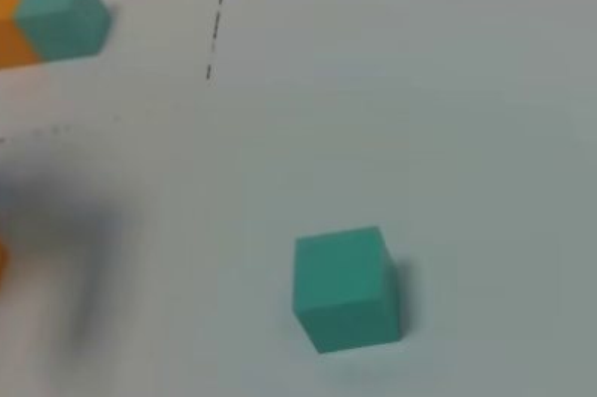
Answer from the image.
Operator: If the photo were read like a map with north at the top, which of the teal cube at (60, 15) or the small matte teal-green cube at (344, 270) would be further north?
A: the small matte teal-green cube B: the teal cube
Robot: B
Operator: Sliding a ruler held flat across the picture from its bottom edge upward, which of the small matte teal-green cube at (344, 270) or the teal cube at (60, 15) does the ruler reach first?
A: the small matte teal-green cube B: the teal cube
Robot: A
Operator: If this image were rotated a full 360 degrees, on which side of the teal cube at (60, 15) would the small matte teal-green cube at (344, 270) be, left or right?
A: right B: left
Robot: A
Operator: If the small matte teal-green cube at (344, 270) and the teal cube at (60, 15) were swept rightward together in the camera's view, which of the teal cube at (60, 15) or the small matte teal-green cube at (344, 270) would be at the back, liable to be bumped from behind?
A: the teal cube B: the small matte teal-green cube
Robot: A
